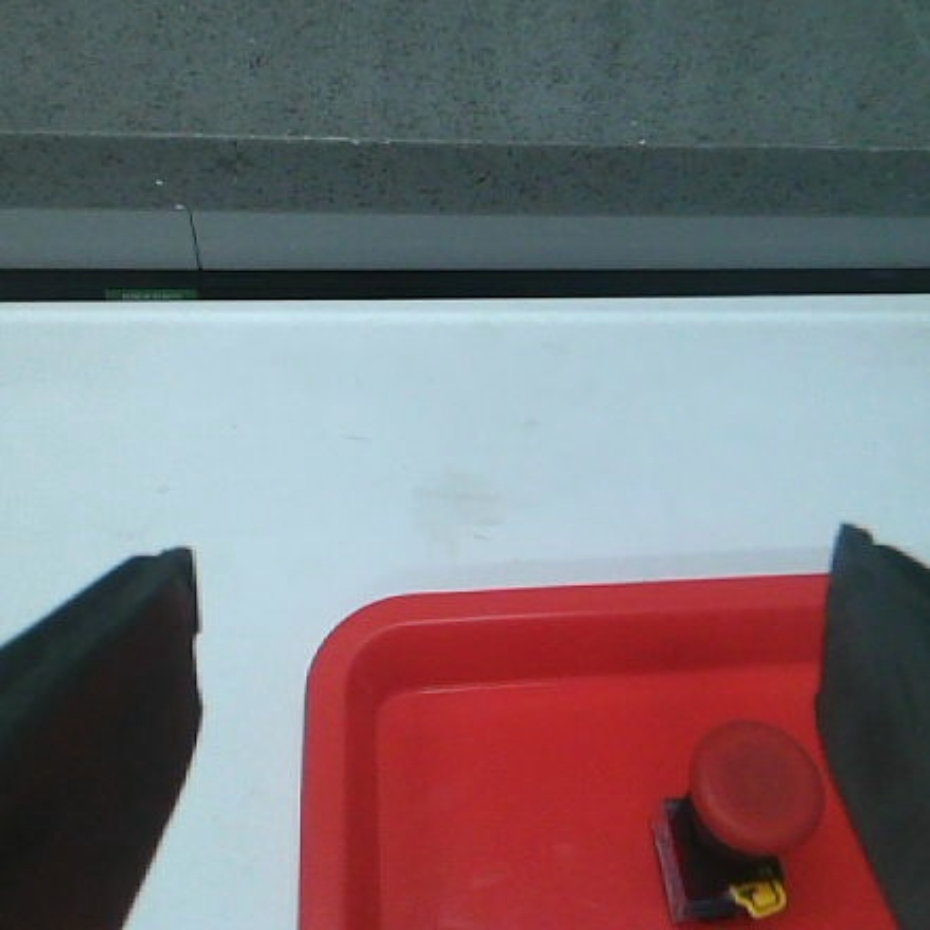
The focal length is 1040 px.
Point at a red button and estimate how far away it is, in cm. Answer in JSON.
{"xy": [757, 793], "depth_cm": 29.1}
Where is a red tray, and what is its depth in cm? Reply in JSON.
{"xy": [499, 738], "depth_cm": 37.4}
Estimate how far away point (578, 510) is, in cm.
45.1
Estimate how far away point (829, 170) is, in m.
0.497
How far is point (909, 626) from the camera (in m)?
0.095
